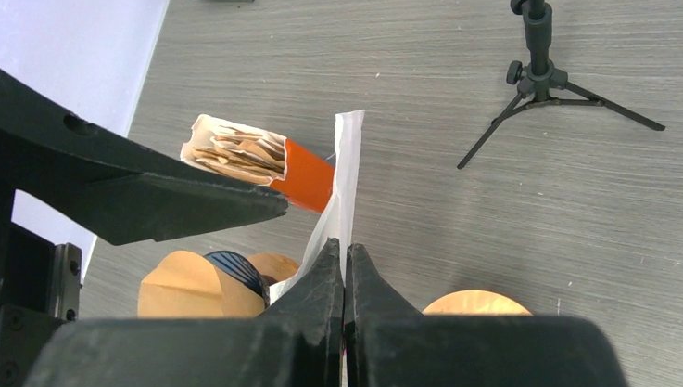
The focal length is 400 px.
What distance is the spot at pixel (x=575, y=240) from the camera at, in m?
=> 0.376 m.
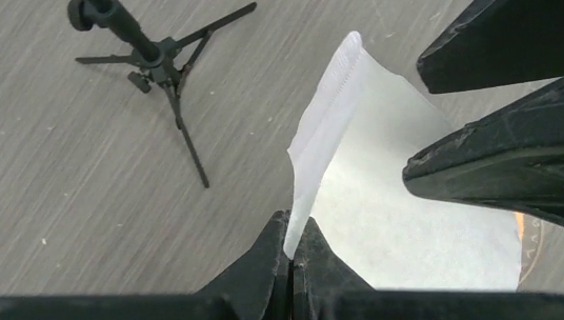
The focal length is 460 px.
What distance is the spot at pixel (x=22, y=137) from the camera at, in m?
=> 0.464 m.
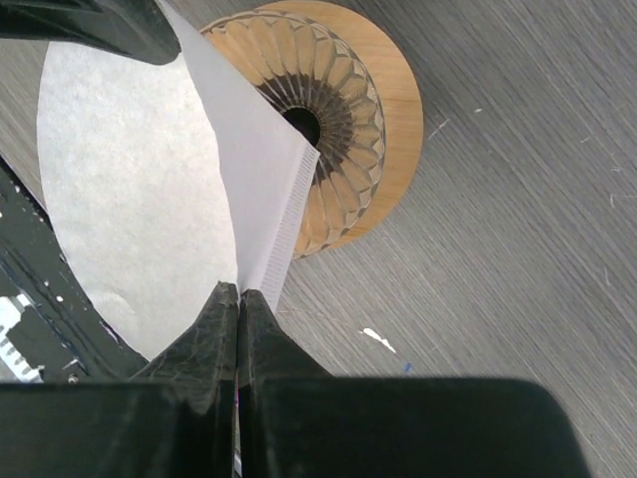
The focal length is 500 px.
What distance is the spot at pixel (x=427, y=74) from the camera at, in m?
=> 0.317 m.
